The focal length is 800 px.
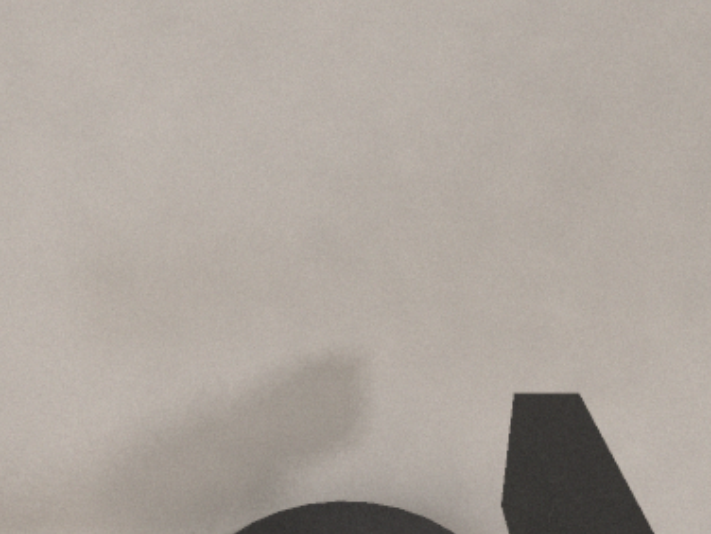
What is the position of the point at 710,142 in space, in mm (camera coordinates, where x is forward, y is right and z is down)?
(175, 76, -26)

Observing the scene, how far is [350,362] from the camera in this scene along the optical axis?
0.19 m

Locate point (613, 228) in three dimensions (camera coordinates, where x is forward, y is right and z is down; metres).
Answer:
(0.181, 0.058, -0.008)

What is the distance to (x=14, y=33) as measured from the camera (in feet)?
0.54

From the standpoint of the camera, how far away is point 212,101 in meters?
0.17

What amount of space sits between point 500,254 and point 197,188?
69 mm

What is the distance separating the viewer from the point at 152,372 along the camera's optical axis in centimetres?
19.3

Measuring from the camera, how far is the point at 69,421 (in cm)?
19.8

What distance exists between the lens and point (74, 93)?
0.17 metres

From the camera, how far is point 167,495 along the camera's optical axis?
0.21 m

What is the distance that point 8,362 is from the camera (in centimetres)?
19.2

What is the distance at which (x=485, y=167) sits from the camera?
176 mm

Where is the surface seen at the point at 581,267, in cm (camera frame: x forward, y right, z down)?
(18.4, 5.2, 0.0)
